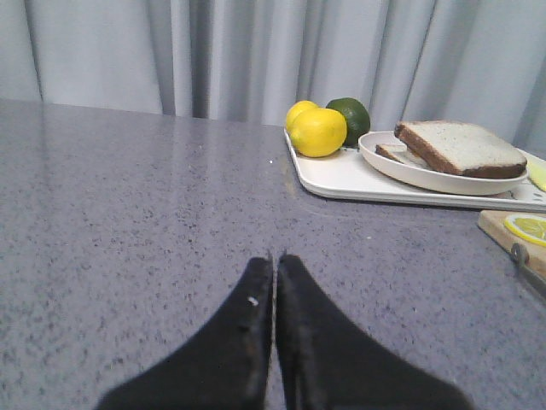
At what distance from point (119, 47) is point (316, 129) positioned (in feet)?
1.171

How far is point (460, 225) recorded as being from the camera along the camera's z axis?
39.8 cm

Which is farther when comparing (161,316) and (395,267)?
(395,267)

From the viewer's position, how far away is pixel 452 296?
285 millimetres

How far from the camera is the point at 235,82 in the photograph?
72.1cm

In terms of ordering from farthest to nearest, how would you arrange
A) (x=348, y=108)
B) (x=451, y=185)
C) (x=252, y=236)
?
(x=348, y=108) → (x=451, y=185) → (x=252, y=236)

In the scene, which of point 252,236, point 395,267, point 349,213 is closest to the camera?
point 395,267

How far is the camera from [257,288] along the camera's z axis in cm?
10.0

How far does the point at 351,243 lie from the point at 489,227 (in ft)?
0.444

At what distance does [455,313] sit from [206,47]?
57.6cm

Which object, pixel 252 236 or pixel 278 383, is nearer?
pixel 278 383

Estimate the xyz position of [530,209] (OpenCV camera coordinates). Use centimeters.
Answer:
(26.6, 2.5, 43.8)

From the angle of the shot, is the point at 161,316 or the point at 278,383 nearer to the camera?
the point at 278,383

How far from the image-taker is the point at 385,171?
1.567 feet

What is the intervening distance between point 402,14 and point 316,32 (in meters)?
0.136

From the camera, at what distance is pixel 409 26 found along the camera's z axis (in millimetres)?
666

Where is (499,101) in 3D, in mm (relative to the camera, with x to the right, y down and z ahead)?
(399, -149, 745)

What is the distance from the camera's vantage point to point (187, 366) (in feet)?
0.217

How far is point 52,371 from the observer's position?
198 mm

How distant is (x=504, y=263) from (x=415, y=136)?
0.193 m

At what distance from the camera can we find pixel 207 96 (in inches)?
28.55

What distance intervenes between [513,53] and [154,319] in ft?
2.409

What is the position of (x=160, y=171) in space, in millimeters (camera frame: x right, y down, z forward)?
(-122, -16, 453)
